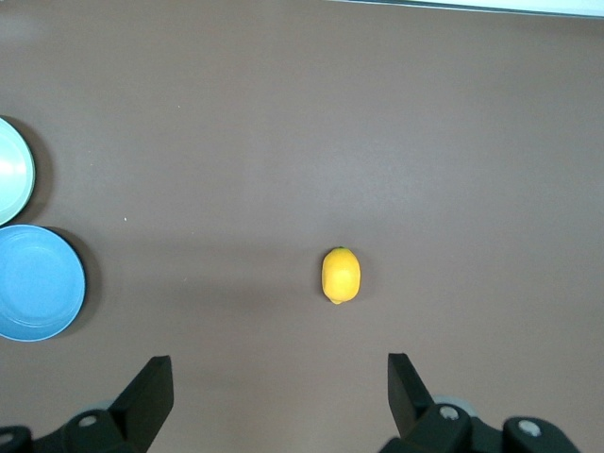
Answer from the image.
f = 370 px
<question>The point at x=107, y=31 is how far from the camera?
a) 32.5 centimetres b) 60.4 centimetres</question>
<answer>b)</answer>
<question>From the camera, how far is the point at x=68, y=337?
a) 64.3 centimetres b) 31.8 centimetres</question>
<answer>a)</answer>
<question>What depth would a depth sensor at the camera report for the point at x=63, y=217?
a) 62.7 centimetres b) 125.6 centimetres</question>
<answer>a)</answer>
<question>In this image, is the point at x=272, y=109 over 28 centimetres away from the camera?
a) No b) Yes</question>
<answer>b)</answer>
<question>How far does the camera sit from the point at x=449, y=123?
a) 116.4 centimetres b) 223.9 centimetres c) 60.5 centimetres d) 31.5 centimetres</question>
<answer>c)</answer>
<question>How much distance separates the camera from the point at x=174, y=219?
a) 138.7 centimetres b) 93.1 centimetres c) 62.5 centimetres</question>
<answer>c)</answer>
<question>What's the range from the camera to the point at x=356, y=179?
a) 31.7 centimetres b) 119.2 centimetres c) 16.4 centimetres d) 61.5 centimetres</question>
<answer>d)</answer>
